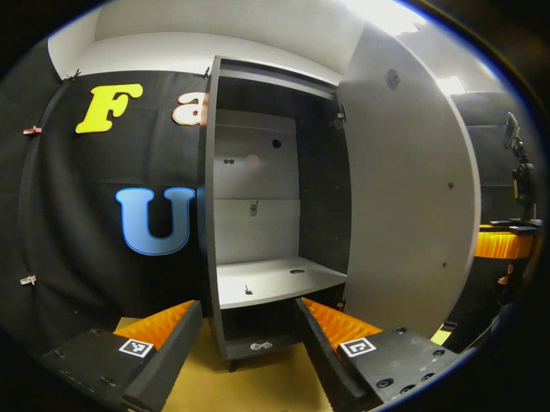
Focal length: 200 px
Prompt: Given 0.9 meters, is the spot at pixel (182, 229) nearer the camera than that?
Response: yes

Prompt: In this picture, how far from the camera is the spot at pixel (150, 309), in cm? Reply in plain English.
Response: In this image, the depth of the spot at pixel (150, 309) is roughly 60.1 centimeters.

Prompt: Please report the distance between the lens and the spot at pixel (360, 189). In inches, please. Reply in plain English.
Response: From the lens, the spot at pixel (360, 189) is about 18.1 inches away.

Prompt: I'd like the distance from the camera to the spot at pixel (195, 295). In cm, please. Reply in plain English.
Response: The camera sees the spot at pixel (195, 295) at a depth of 71.2 centimeters.

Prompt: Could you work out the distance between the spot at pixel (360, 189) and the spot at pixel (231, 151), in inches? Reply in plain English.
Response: In the real scene, the spot at pixel (360, 189) and the spot at pixel (231, 151) are separated by 17.4 inches, point to point.

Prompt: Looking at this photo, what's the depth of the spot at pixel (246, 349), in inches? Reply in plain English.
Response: Relative to the camera, the spot at pixel (246, 349) sits at a depth of 15.5 inches.

